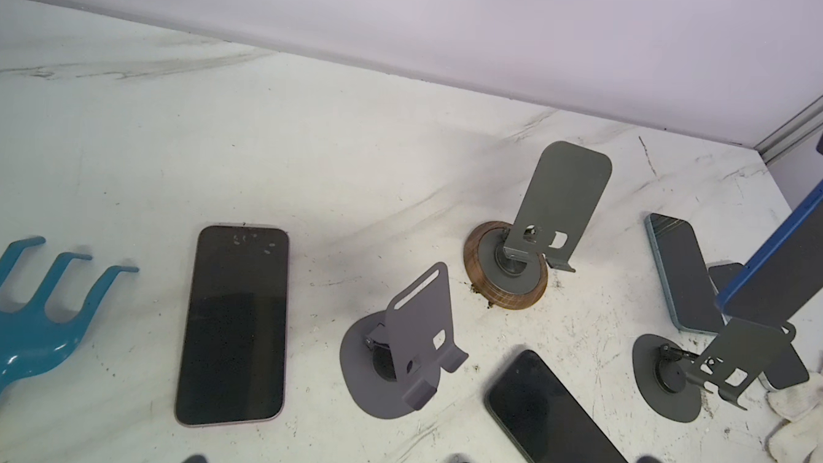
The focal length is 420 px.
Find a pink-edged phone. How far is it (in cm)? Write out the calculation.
Position in the image: (233, 325)
Edges: (228, 423), (238, 226)
Apparent size = √((238 - 228)² + (423 - 226)²) = 197 px
Physical size ≈ 14.5 cm
Depth = focal length × physical size / apparent size = 420 × 14.5 / 197 = 30.9 cm
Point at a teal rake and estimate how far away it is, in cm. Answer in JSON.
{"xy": [32, 315], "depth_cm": 26.8}
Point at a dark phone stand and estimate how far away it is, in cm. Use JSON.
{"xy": [669, 377], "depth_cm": 42.4}
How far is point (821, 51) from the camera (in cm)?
60.4
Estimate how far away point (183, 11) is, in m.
0.459
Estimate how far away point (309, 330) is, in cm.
34.0
